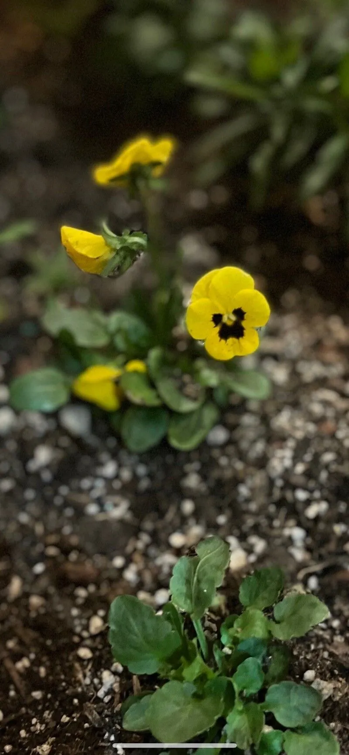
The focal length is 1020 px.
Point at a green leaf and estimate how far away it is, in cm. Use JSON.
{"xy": [200, 576], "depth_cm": 42.2}
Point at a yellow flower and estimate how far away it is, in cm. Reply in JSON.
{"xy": [227, 312], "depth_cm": 42.8}
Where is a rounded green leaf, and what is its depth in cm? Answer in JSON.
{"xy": [140, 636], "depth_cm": 41.8}
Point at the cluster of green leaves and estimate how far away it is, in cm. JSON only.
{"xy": [148, 392], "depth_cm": 51.5}
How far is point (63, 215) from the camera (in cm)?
68.9
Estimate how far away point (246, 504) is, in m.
0.51
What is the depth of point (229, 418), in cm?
54.8
